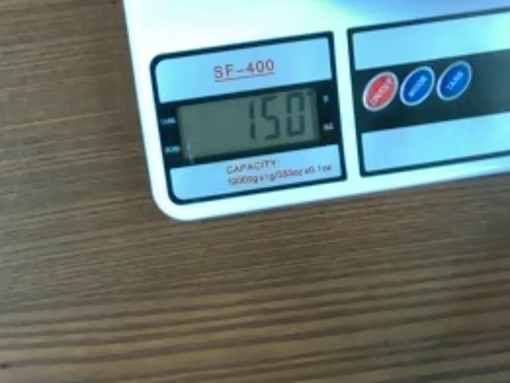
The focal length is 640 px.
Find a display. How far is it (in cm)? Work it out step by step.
Location: (260, 122)
Endpoints: (179, 134), (317, 113)
Size in pixels = sqrt((317 - 179)^2 + (134 - 113)^2) = 140 px
Physical size ≈ 5.2 cm
Depth = focal length * physical size / size in pixels = 640 * 5.2 / 140 = 23.8 cm
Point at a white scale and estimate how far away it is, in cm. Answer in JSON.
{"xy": [350, 88], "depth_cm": 23.7}
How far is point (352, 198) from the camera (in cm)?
26.0
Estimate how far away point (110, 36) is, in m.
0.250
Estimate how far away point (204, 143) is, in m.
0.236
